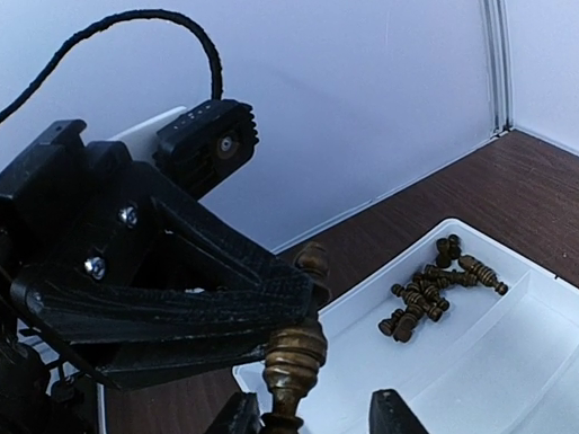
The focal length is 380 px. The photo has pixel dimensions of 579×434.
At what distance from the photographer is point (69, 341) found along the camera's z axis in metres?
0.100

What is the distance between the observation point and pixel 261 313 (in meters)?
0.100

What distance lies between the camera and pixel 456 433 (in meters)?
0.242

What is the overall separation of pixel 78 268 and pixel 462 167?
52.7cm

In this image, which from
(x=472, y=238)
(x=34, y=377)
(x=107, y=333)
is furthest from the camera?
(x=472, y=238)

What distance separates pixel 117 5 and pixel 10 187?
1.129 feet

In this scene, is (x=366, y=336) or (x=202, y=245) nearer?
(x=202, y=245)

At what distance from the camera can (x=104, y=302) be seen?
94mm

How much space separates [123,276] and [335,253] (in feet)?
1.190

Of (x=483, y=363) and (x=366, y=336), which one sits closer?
(x=483, y=363)

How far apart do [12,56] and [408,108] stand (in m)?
0.530

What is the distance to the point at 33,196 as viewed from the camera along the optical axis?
0.325 feet

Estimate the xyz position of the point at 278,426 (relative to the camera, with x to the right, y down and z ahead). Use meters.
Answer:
(-0.003, 0.054, 0.089)

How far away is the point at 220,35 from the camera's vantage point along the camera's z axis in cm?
39.9

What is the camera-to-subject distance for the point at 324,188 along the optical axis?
0.545 meters

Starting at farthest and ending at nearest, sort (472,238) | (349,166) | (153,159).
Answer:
(349,166)
(472,238)
(153,159)

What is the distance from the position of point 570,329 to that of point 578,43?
39.3cm

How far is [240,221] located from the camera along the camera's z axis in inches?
20.27

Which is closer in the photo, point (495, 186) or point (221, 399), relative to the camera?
point (221, 399)

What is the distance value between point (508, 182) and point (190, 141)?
1.465 feet

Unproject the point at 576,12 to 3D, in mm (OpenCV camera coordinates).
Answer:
(387, -275, 363)

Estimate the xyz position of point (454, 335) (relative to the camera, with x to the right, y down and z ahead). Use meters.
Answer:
(0.148, 0.108, 0.313)

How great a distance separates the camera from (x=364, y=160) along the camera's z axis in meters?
0.548
